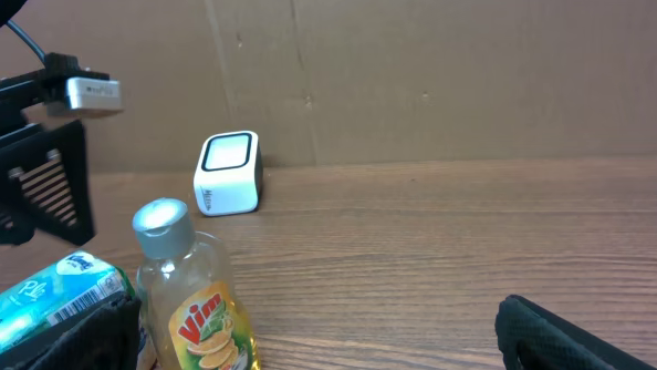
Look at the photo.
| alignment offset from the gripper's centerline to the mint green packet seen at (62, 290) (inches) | 6.8 left, 3.6 down |
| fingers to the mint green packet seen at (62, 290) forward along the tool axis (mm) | 109 |
